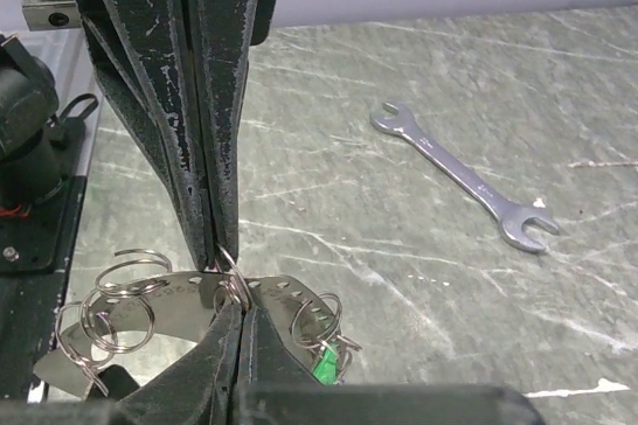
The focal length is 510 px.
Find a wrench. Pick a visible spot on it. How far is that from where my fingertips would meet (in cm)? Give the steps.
Where the fingertips would meet: pixel (247, 319), depth ≈ 14.9 cm
Wrench: pixel (511, 214), depth ≈ 46.1 cm
Forward = object depth − fingertip depth = 46.1 − 14.9 = 31.2 cm
Right of the fingertips ≈ 22.8 cm
Down from the fingertips ≈ -5.7 cm
Total distance = √(forward² + right² + down²) = √(31.2² + 22.8² + (-5.7)²) = 39.1 cm
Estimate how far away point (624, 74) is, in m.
0.582
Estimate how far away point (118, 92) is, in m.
0.157
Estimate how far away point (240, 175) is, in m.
0.505
